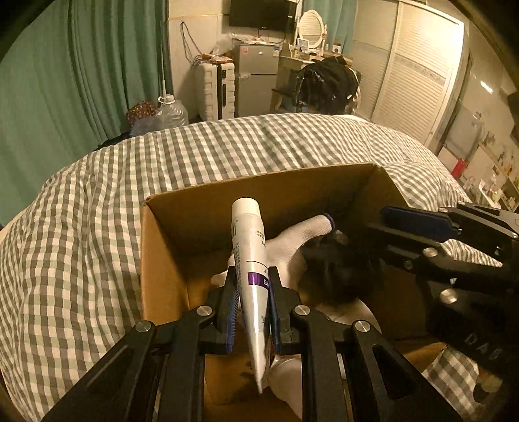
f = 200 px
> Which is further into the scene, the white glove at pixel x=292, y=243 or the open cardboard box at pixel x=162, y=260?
the white glove
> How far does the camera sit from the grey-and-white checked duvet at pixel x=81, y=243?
17.0 centimeters
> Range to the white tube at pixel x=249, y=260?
10.2 centimeters
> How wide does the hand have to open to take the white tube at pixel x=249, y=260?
1.4 centimeters
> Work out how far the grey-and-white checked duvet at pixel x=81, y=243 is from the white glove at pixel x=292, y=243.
23.5 centimeters
